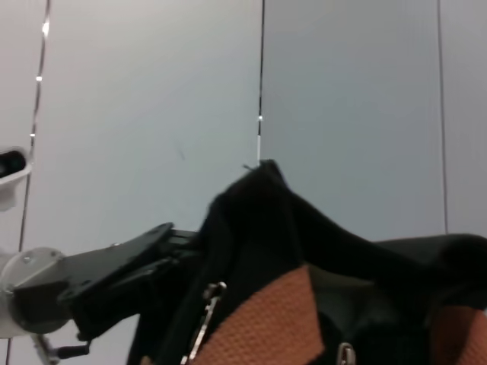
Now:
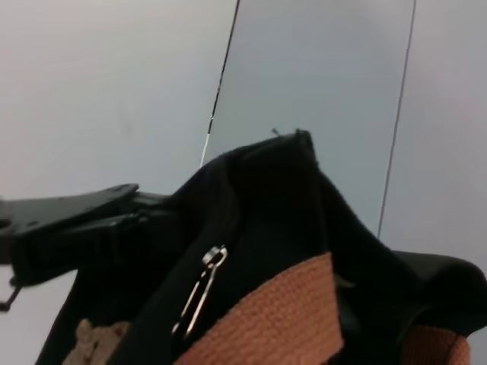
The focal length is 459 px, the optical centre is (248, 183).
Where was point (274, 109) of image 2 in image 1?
[314, 104]
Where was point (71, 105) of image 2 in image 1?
[124, 145]
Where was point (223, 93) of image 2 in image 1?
[263, 99]
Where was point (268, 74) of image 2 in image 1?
[302, 70]
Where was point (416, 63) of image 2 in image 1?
[448, 26]
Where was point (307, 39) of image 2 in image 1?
[333, 27]
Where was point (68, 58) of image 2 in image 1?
[113, 103]
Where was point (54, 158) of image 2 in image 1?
[120, 197]
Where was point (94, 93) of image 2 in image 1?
[143, 129]
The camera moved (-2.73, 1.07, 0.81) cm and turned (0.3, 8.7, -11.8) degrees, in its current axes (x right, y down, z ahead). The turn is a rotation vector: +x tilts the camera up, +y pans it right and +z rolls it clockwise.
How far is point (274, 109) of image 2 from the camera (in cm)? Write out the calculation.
Same point in image 1: (314, 104)
Lens distortion: small
Without the rotation = (314, 104) rotated by (-0.3, -8.7, 11.8) degrees = (259, 115)
Shift in x = 259 - 274 = -15 px
Pixels from centre = 259 - 248 = 11 px
Depth = (focal length · move right - pixels from centre · move ahead) / shift = (459 · (-2.73) - 11 · 0.81) / (-15) = (-1253.07 - 8.91) / (-15) = -1261.98 / (-15) = 84.1 cm
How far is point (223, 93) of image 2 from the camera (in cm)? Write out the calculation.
Same point in image 1: (263, 99)
Lens distortion: small
Without the rotation = (263, 99) rotated by (-0.3, -8.7, 11.8) degrees = (210, 99)
Shift in x = 210 - 223 = -13 px
Pixels from centre = 210 - 248 = -38 px
Depth = (focal length · move right - pixels from centre · move ahead) / shift = (459 · (-2.73) - (-38) · 0.81) / (-13) = (-1253.07 - (-30.78)) / (-13) = -1222.29 / (-13) = 94.0 cm
